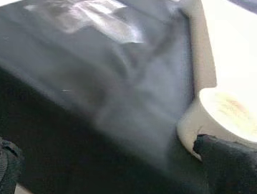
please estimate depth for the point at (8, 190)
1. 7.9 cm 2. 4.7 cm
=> 1
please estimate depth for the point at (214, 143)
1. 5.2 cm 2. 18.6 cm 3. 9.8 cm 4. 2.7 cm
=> 3
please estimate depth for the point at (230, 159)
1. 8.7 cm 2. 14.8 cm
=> 1
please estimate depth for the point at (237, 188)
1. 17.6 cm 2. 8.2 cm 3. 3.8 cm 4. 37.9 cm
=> 2
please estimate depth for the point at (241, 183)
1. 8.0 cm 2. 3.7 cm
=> 1
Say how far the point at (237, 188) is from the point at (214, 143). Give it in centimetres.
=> 1.9 cm.
